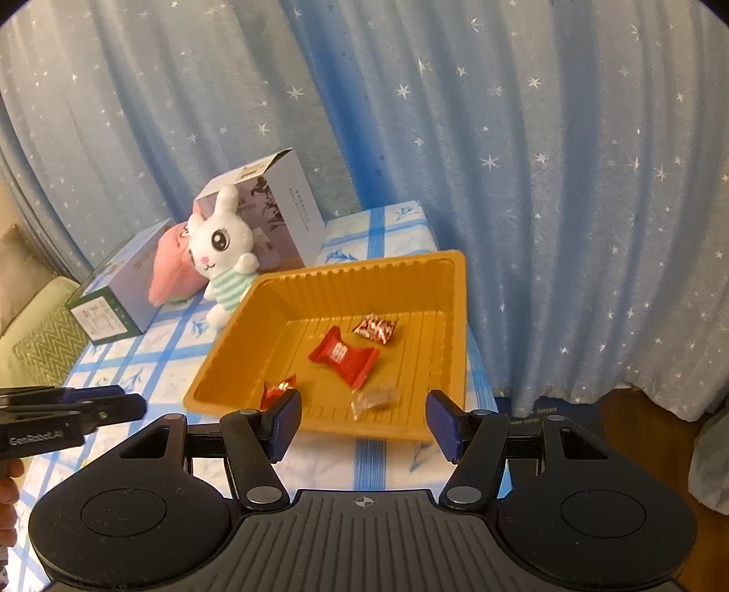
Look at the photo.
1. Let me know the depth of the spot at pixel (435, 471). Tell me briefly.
It's 26.5 centimetres away.
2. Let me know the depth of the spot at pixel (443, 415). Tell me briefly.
It's 10.7 centimetres away.
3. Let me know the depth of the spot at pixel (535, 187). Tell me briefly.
It's 50.7 centimetres away.
